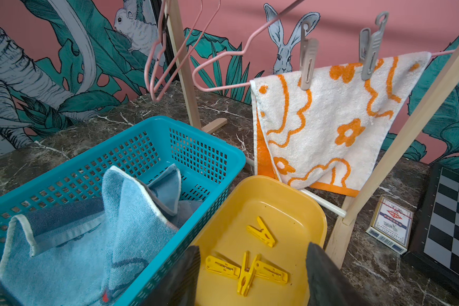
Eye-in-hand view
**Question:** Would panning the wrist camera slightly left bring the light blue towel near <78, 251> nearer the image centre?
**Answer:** yes

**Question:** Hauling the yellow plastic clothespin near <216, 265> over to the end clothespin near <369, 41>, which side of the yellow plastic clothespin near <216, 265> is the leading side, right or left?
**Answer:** right

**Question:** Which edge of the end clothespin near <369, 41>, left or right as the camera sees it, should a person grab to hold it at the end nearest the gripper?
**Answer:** left

